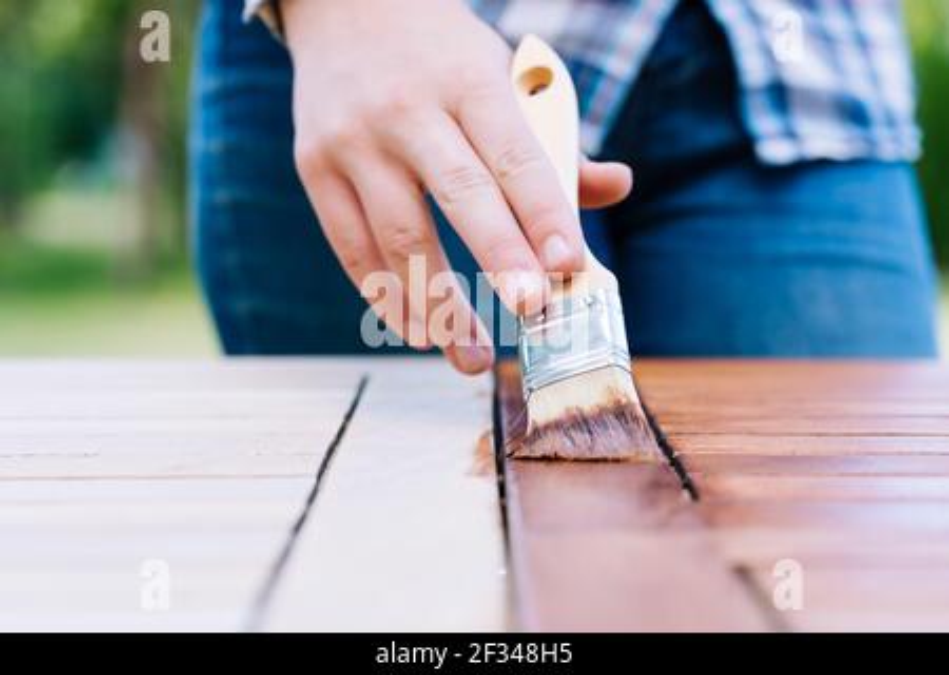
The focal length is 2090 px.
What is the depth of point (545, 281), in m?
0.883
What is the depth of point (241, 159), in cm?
124.9
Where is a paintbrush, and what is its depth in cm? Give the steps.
Pixel: (574, 311)
Endpoints: (540, 41), (591, 458)
Apparent span = √((591 - 540)² + (458 - 41)²) = 420 px
Real span ≈ 17.5 cm
Distance = focal length · real span / apparent span = 2090 · 17.5 / 420 = 87.1 cm
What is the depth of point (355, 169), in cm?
96.7
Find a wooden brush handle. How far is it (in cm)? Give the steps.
Pixel: (555, 136)
Endpoints: (532, 36), (593, 287)
Apparent span = √((593 - 532)² + (287 - 36)²) = 258 px
Real span ≈ 11.6 cm
Distance = focal length · real span / apparent span = 2090 · 11.6 / 258 = 94.0 cm
